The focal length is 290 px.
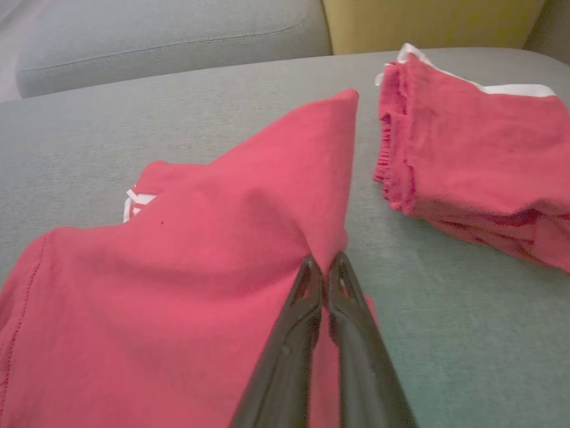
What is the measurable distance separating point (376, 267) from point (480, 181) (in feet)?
0.265

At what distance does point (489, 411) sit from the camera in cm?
13.7

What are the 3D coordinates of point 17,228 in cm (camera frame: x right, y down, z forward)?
(-21.3, 1.2, 25.3)

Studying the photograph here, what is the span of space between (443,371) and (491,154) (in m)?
0.139

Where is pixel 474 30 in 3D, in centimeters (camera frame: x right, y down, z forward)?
(27.4, -26.7, 40.5)

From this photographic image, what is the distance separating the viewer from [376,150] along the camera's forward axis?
24.1 centimetres

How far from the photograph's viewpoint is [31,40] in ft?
1.914

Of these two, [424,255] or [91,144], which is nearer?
[424,255]

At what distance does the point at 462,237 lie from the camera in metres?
0.186

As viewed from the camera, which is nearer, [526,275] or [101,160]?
[526,275]

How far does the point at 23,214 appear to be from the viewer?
0.856 ft

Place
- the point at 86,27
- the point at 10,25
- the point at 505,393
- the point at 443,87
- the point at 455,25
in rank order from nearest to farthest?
the point at 505,393 < the point at 443,87 < the point at 455,25 < the point at 86,27 < the point at 10,25

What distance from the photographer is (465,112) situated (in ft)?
0.635

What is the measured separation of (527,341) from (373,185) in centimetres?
14.4

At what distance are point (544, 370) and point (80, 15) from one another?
0.795 metres

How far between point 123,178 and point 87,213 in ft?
0.128

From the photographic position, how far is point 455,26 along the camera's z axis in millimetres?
403

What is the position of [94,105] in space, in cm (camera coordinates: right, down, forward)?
(-20.6, -11.7, 35.1)

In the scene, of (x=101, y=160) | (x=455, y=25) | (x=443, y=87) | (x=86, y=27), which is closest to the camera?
(x=443, y=87)

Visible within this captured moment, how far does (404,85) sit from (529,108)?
10.6cm

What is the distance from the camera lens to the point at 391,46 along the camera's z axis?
43.5 centimetres

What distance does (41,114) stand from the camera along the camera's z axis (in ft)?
1.181

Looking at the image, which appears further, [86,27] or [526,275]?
[86,27]
